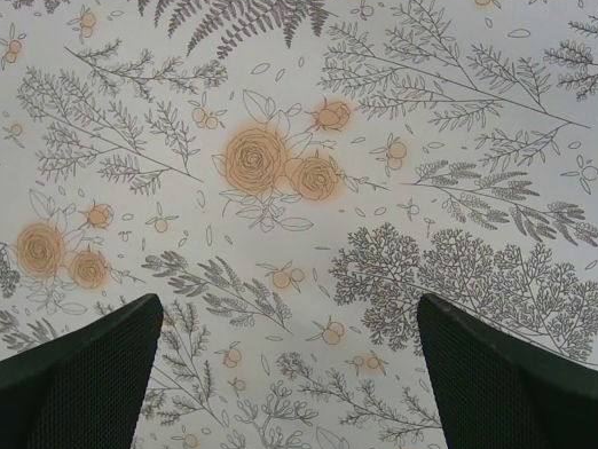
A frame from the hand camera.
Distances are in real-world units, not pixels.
Going straight from the point at (165, 442) to the point at (167, 204) covers 16.4 cm.
Checking the point at (167, 204) against the point at (453, 387), the farther from the camera turns out to be the point at (167, 204).
Along the camera's viewing axis, the point at (165, 442) is 30.2 cm out.
The point at (20, 416) lies at roughly 7.1 cm from the camera.
The distance from the camera to the point at (552, 372) is 8.2 cm.
The real-world distance between the point at (20, 416) and the point at (552, 372) is approximately 9.4 cm.
